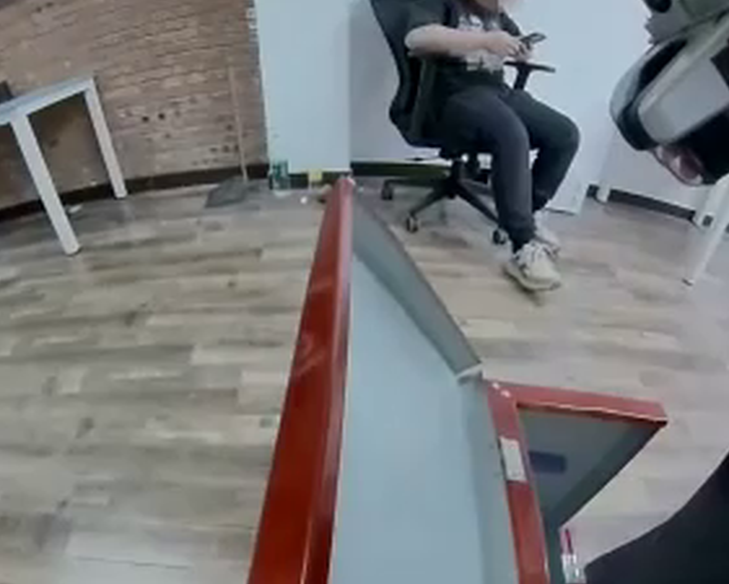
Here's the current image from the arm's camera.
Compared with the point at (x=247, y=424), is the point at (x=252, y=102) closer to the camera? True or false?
false
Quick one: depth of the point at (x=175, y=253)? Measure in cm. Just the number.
160.4
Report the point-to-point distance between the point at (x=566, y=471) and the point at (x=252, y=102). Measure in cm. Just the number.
230.4
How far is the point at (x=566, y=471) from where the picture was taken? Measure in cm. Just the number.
38.7
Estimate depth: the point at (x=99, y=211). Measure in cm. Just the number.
206.8
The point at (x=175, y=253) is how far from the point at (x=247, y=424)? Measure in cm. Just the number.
102.2
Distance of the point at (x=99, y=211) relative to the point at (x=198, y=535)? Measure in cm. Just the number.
213.8
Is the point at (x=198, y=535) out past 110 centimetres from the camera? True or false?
false
